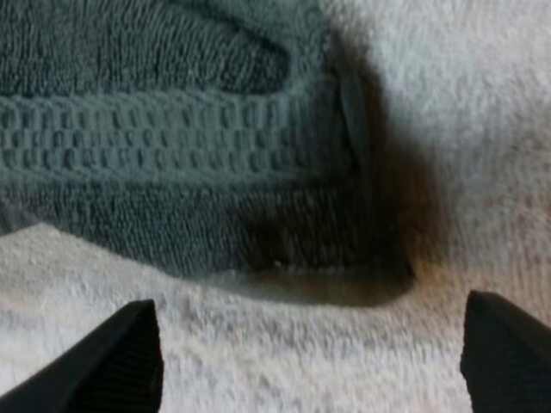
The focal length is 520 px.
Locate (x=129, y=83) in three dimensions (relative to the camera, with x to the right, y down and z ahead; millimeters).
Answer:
(-40, -35, 139)

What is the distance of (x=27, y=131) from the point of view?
145mm

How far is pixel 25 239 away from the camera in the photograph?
22.7cm

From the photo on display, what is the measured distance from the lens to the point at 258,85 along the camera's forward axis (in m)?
0.126

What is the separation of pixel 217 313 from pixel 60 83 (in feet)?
0.303

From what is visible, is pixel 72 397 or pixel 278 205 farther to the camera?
pixel 278 205

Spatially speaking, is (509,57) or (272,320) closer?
(509,57)

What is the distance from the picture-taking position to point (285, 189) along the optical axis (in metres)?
0.129

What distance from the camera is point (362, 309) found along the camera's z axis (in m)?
0.164

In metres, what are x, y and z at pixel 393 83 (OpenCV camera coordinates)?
(0.031, -0.036, 0.145)

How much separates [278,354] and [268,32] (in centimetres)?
10.8

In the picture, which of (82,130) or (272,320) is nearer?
(82,130)

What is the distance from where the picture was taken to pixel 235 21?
130 mm

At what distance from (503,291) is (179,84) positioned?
10.2cm

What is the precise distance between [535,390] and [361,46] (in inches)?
3.99

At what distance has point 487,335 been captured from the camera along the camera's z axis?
0.311 ft

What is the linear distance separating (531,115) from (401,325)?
69 mm

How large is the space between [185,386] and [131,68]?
125 mm

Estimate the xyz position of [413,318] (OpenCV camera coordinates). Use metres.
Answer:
(0.039, 0.031, 0.157)

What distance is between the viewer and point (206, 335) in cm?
19.4

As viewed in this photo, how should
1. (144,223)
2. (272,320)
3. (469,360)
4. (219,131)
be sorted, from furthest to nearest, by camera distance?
(272,320)
(144,223)
(219,131)
(469,360)

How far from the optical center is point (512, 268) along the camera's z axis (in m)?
0.142

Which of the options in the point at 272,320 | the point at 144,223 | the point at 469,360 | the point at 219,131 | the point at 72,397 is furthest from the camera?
the point at 272,320
